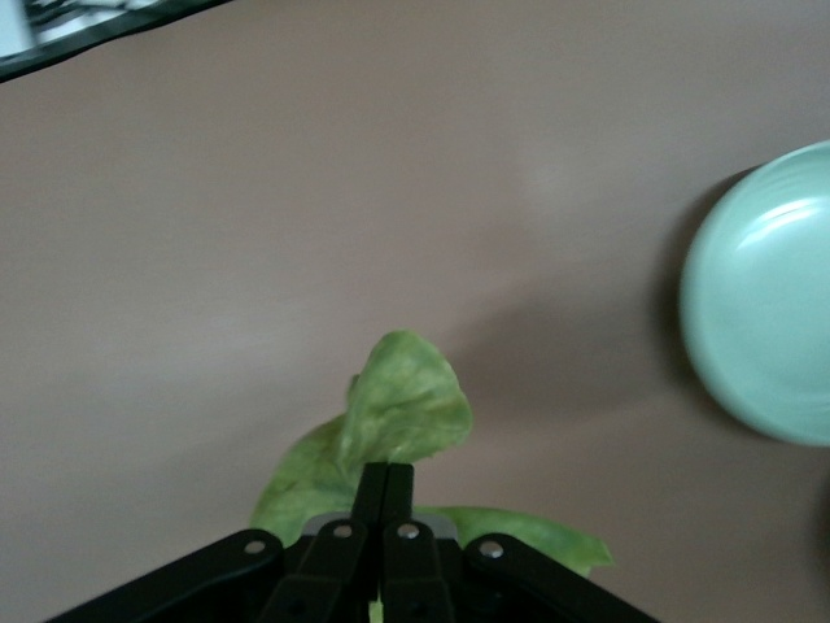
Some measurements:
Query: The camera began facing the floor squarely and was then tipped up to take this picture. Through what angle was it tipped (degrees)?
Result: 4°.
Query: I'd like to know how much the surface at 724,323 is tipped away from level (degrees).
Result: 1°.
